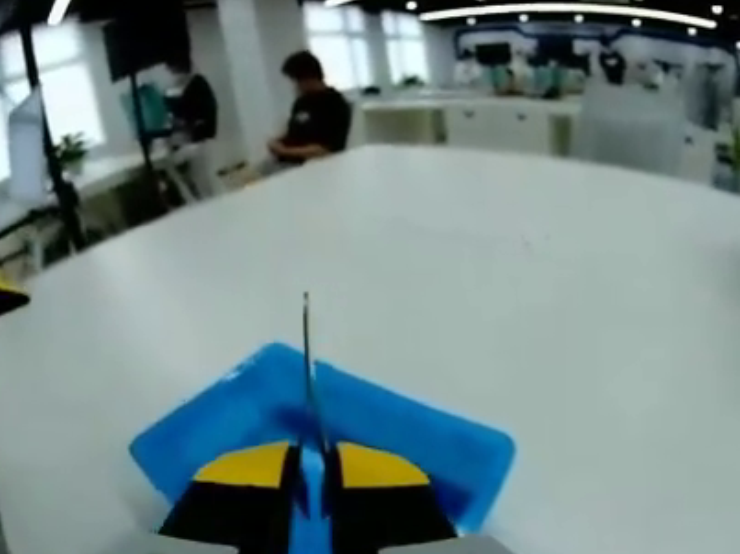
**Question:** What's the camera's distance to the spot at pixel (x=212, y=365)?
**Answer:** 308 mm

**Question:** Which one is closer up, the spot at pixel (x=59, y=131) or the container at pixel (x=250, y=428)?
**Answer:** the container at pixel (x=250, y=428)

**Question:** How far away from the viewer does the spot at pixel (x=346, y=32) sit?
**Answer:** 4600 mm

**Question:** Give me the depth of the spot at pixel (x=291, y=232).
**Answer:** 573 mm

